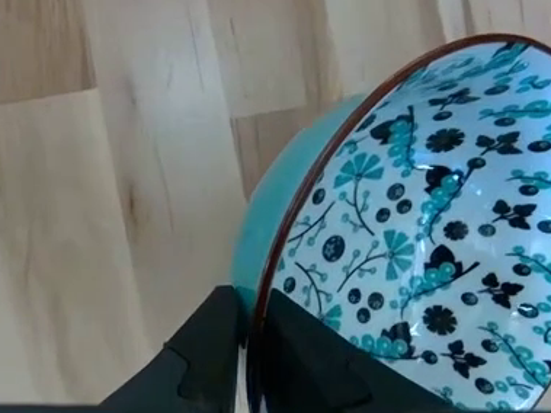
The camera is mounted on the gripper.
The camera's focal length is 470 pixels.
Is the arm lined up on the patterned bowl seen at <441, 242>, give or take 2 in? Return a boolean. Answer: False
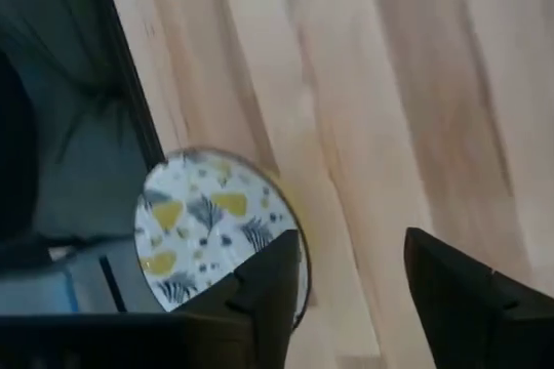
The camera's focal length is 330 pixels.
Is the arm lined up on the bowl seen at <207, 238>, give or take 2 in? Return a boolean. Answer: False
